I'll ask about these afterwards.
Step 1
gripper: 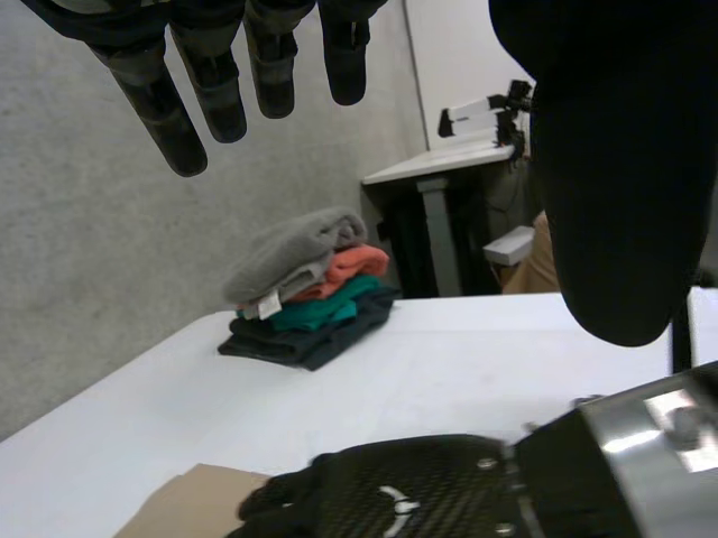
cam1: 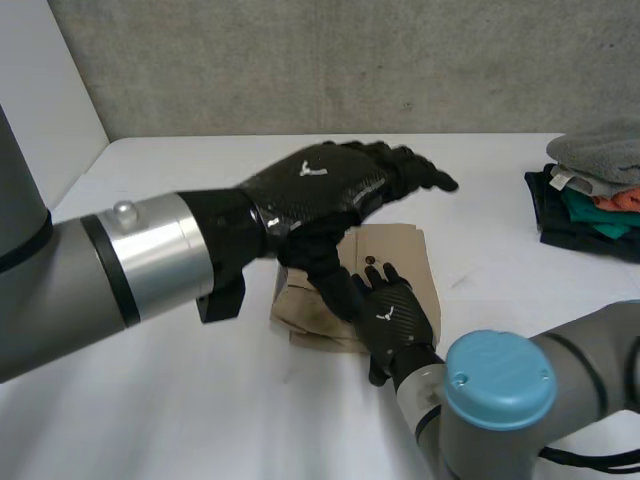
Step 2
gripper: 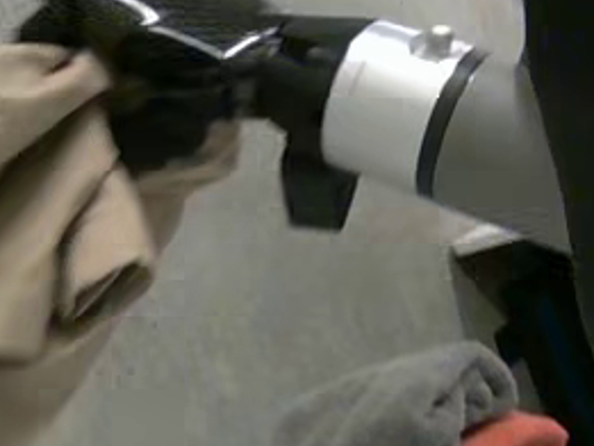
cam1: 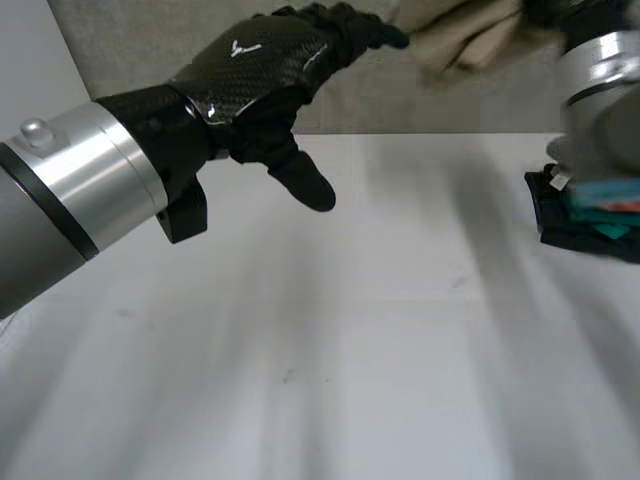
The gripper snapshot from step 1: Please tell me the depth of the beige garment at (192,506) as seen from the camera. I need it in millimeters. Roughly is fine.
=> Along the camera's viewing axis, the beige garment at (192,506) is 393 millimeters out.
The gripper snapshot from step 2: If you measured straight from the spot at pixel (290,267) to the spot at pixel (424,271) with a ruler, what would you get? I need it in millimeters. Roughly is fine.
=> The Euclidean distance from the spot at pixel (290,267) to the spot at pixel (424,271) measures 452 millimeters.
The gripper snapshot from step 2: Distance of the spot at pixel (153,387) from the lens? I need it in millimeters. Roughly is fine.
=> The range from the camera to the spot at pixel (153,387) is 1025 millimeters.
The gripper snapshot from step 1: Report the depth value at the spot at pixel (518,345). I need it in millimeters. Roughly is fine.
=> Along the camera's viewing axis, the spot at pixel (518,345) is 553 millimeters out.
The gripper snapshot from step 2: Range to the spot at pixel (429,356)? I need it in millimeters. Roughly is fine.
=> Seen from the camera, the spot at pixel (429,356) lies at a depth of 645 millimeters.
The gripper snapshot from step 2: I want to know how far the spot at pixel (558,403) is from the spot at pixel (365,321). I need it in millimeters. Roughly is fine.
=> distance from the spot at pixel (558,403) to the spot at pixel (365,321) is roughly 722 millimeters
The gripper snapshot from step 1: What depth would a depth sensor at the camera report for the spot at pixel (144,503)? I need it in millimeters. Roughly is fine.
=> The spot at pixel (144,503) has a depth from the camera of 420 millimeters.
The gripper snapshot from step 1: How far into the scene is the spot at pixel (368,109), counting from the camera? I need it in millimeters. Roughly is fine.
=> Relative to the camera, the spot at pixel (368,109) sits at a depth of 1929 millimeters.
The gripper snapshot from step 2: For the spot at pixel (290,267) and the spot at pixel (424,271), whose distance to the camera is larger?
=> Of the spot at pixel (290,267) and the spot at pixel (424,271), the camera is farther from the spot at pixel (424,271).
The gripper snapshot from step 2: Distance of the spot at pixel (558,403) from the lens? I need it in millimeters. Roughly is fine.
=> From where the picture was taken, the spot at pixel (558,403) is about 1991 millimeters away.
